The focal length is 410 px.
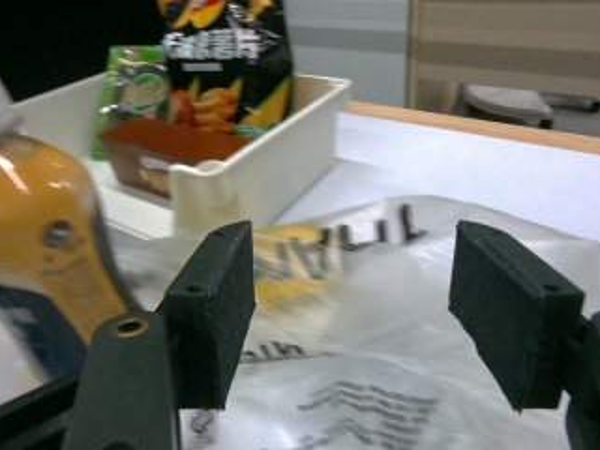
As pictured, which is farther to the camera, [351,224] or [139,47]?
[139,47]

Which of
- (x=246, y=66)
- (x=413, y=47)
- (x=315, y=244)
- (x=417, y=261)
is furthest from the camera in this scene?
(x=413, y=47)

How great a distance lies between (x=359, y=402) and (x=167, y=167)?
0.254 m

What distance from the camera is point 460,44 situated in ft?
4.398

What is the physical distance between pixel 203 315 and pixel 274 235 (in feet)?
0.439

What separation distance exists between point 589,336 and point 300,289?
0.411 feet

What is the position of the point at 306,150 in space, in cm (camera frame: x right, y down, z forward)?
(0.6, -6.3, 34.8)

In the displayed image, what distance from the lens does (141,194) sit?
0.400 m

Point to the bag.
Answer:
[374,374]

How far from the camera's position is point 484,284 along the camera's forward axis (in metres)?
0.086

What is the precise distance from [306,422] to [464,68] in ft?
4.793

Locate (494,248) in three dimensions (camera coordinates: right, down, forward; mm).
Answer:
(42, 5, 85)

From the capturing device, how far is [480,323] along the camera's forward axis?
87 mm

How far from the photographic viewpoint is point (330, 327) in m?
0.172

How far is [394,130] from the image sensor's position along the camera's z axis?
46.2cm

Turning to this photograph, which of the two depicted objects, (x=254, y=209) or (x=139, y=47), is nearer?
(x=254, y=209)

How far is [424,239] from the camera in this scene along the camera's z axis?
0.161 metres

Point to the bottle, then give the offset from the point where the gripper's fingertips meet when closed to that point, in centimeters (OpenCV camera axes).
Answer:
[8,216], offset (-11.6, -0.9, 3.4)

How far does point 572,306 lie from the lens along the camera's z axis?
0.067 meters
